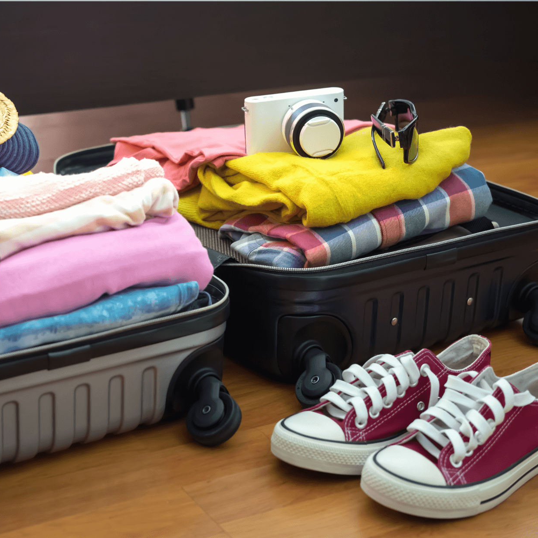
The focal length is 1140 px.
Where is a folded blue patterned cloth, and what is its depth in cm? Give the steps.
Position in the image: (363, 228)
Edges: (233, 249), (490, 196)
Span in the image = sqrt((490 - 233)**2 + (249 - 196)**2) = 262 px
Physical span ~ 26.2 cm
Distance = focal length * physical span / span in the image = 1140 * 26.2 / 262 = 114.0 cm
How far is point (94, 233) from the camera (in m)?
1.02
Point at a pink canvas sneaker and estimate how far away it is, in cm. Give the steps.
Position in the image: (372, 406)
Edges: (282, 459), (488, 341)
Span in the image = sqrt((488 - 282)**2 + (459 - 341)**2) = 237 px
Physical span ~ 20.7 cm
Distance = focal length * physical span / span in the image = 1140 * 20.7 / 237 = 99.6 cm
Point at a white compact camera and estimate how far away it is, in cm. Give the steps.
Position in the image: (295, 122)
Edges: (245, 126), (342, 119)
Span in the image = sqrt((342 - 245)**2 + (126 - 119)**2) = 97 px
Physical span ~ 10.1 cm
Distance = focal length * physical span / span in the image = 1140 * 10.1 / 97 = 118.7 cm
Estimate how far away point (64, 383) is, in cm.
98.0
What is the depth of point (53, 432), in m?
1.00
